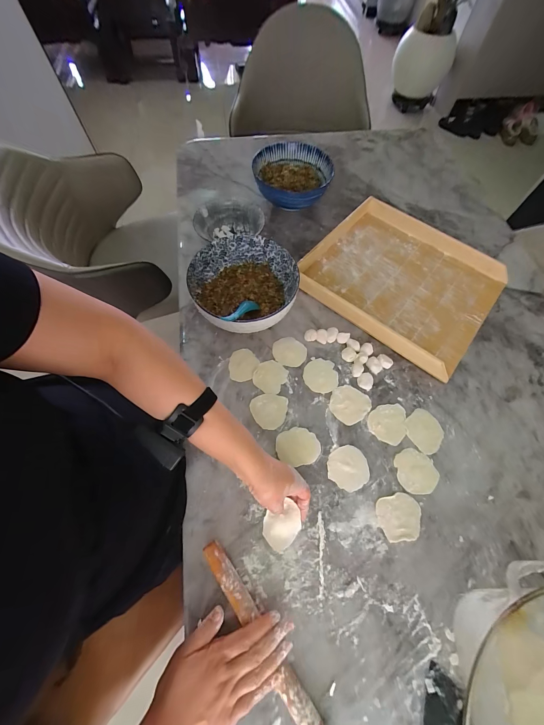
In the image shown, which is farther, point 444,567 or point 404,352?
point 404,352

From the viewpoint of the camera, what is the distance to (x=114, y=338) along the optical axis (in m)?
0.281

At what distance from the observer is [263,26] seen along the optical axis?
1035 millimetres

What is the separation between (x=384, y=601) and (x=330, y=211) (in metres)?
0.835

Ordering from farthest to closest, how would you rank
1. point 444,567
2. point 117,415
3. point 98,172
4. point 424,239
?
point 98,172 > point 424,239 > point 444,567 > point 117,415

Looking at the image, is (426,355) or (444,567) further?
(426,355)

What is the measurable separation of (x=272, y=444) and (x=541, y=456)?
1.594 ft

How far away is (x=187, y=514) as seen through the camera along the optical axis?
0.440 m

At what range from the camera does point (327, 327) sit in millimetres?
597

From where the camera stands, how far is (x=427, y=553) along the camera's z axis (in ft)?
1.401

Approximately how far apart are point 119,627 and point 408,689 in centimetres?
45.4

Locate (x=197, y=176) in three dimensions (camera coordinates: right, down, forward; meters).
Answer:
(-0.205, -0.514, 0.758)

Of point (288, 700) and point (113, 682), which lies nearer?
point (288, 700)

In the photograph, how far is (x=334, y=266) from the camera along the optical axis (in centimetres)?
66.2

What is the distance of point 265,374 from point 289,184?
0.483 m

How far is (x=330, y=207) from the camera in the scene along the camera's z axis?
2.453 ft

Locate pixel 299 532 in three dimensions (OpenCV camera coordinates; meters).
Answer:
(0.044, 0.270, 0.434)

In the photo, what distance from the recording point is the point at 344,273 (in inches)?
25.77

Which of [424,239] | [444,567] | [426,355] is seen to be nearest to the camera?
[444,567]

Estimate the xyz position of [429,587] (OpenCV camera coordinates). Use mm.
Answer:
(236, 338, 410)

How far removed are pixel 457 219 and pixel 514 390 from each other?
0.484 meters

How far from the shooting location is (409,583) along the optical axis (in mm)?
411

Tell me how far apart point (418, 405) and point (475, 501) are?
0.176 meters
